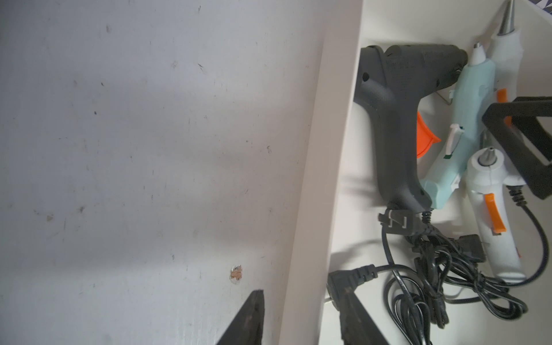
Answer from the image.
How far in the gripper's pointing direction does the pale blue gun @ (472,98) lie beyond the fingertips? About 129 mm.
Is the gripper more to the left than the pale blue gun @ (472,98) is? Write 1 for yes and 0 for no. 1
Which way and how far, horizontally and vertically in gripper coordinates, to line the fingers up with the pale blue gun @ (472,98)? Right: 176 mm and up: 69 mm.
